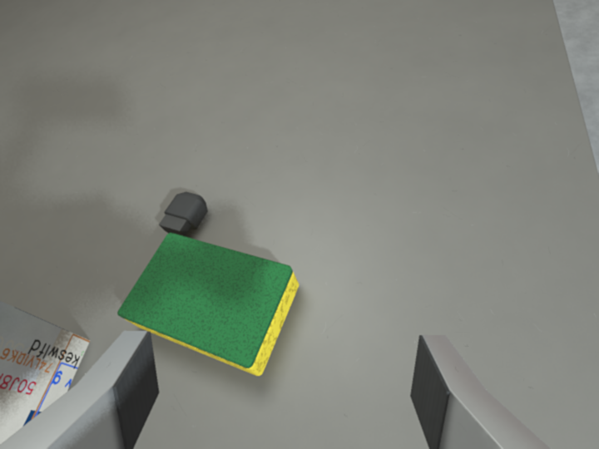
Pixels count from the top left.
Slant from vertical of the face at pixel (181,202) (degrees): 90
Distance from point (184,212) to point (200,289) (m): 0.081
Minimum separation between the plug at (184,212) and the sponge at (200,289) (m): 0.008
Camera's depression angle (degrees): 55
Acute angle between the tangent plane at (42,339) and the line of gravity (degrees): 0
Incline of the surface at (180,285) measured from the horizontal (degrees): 0
